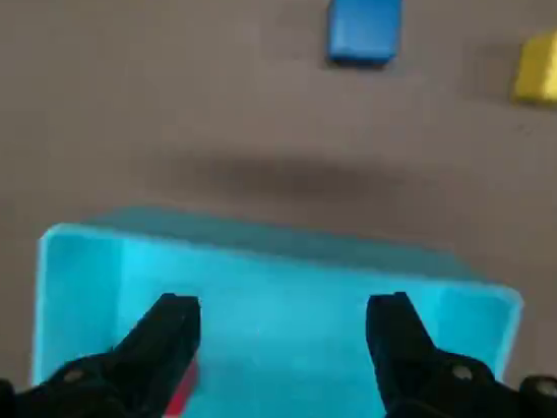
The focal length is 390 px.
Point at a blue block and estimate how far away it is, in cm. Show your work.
Position in the image: (365, 10)
Edge pixels: (330, 20), (399, 25)
Size in the image = √((399 - 330)² + (25 - 20)²) = 69 px
Actual size ≈ 5.0 cm
Distance from the camera = focal length × actual size / size in the image = 390 × 5.0 / 69 = 28.3 cm
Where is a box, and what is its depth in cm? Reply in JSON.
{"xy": [284, 293], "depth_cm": 36.2}
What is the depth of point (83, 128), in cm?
33.7
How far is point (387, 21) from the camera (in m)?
0.28
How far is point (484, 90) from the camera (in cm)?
33.7
